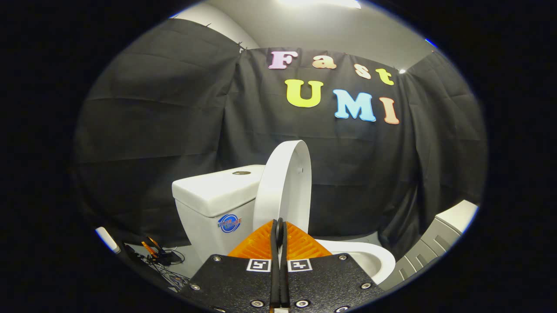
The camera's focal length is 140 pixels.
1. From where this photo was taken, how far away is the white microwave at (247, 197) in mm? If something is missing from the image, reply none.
none
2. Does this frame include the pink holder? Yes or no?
no
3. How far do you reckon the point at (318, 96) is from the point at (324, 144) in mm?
443
